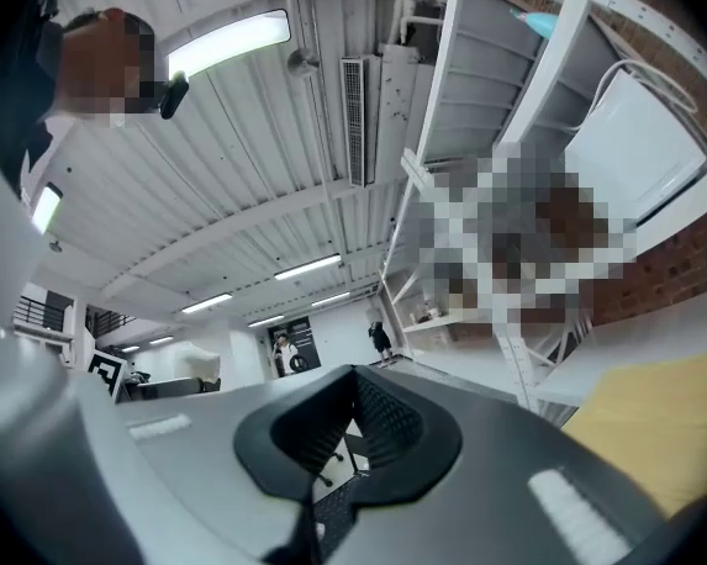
What is the depth value of point column 338, row 101? Answer: Roughly 1.14 m.
What is the depth value of point column 363, row 353? Answer: Roughly 5.63 m.
What is the depth value of point column 235, row 327? Answer: Roughly 4.74 m.
What is the depth value of point column 376, row 302? Answer: Roughly 6.25 m.
What is the depth value of point column 212, row 175? Answer: Roughly 1.37 m.
What is the depth value of point column 360, row 205? Answer: Roughly 2.45 m.
At what distance from the camera does point column 362, row 236 appear? Answer: Maybe 3.23 m.
So how far is point column 212, row 175 from point column 376, row 302? Answer: Straight line: 5.58 m.
